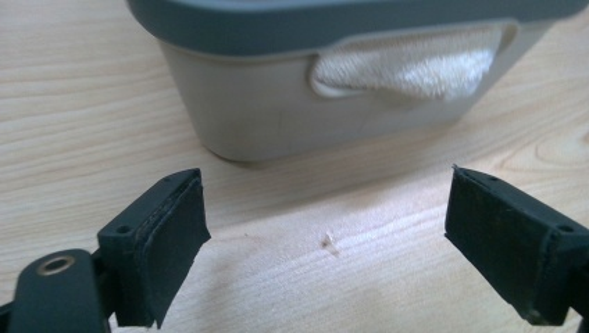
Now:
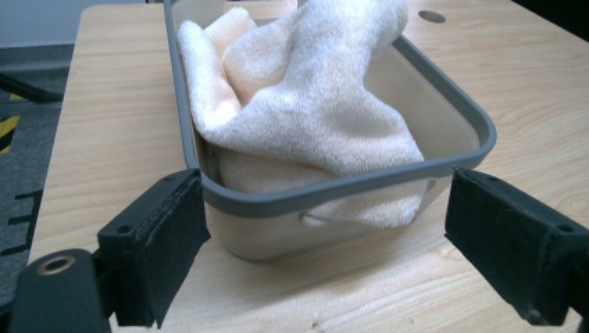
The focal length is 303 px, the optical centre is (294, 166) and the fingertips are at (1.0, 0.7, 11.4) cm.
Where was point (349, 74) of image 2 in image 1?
out of view
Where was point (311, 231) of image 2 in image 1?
[323, 110]
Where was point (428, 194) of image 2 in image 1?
[501, 57]
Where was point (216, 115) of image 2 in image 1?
out of view
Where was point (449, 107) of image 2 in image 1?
out of view
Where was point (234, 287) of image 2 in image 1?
[215, 197]
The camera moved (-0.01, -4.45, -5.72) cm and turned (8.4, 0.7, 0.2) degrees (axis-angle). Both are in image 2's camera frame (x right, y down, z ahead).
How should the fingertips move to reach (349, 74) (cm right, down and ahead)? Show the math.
Match in image 1: out of view, so can't triangulate
Depth by eye ≈ 14.6 cm
Right of the camera = (x - centre x) × depth / focal length = (349 - 294) × 14.6 / 303 = 2.7 cm
Down from the camera = (y - centre y) × depth / focal length = (74 - 166) × 14.6 / 303 = -4.4 cm
From the fingertips = (right, down, depth) - fingertips = (2.7, -4.4, 14.6) - (1.0, 0.7, 11.4) = (1.7, -5.1, 3.2) cm
Between the fingers? no
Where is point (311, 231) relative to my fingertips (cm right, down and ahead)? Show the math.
Match in image 1: (323, 110)
Lens distortion: small
With the camera's turn undone = (323, 110) rotated by (-8.4, -0.7, -0.2) degrees = (319, 155)
Disparity in y = 155 - 231 = -76 px
Pixels from centre = 155 - 166 = -11 px
Depth = (focal length × move down - pixels from centre × move ahead) / disparity = (303 × (-4.45) - (-11) × (-5.72)) / (-76) = (-1348.35 - 62.92) / (-76) = -1411.27 / (-76) = 18.6 cm
Right of the camera = (x - centre x) × depth / focal length = (311 - 294) × 18.6 / 303 = 1.0 cm
Down from the camera = (y - centre y) × depth / focal length = (231 - 166) × 18.6 / 303 = 4.0 cm
From the fingertips = (right, down, depth) - fingertips = (1.0, 4.0, 18.6) - (1.0, 0.7, 11.4) = (0.0, 3.3, 7.2) cm
Between the fingers? no
